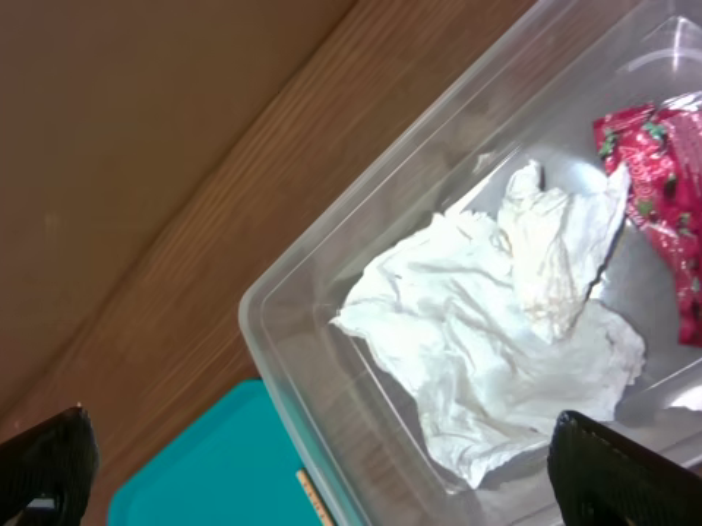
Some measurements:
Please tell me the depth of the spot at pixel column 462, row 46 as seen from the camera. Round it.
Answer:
35 cm
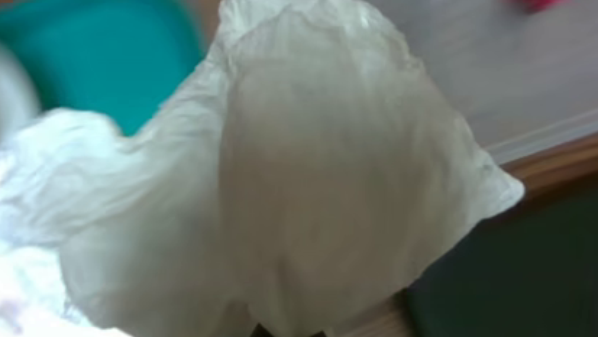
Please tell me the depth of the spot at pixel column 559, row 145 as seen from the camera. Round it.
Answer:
30 cm
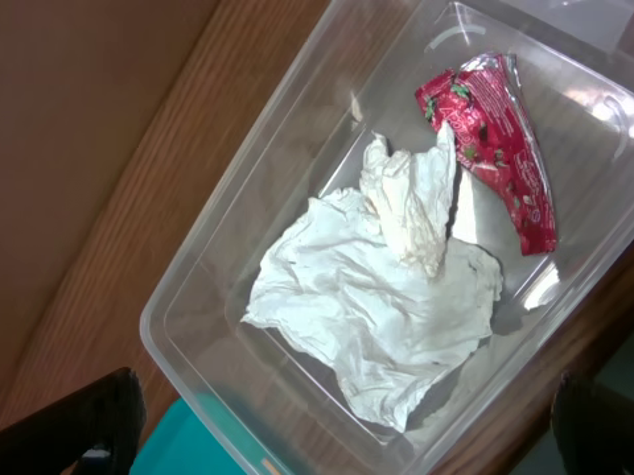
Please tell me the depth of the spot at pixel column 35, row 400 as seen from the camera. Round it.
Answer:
50 cm
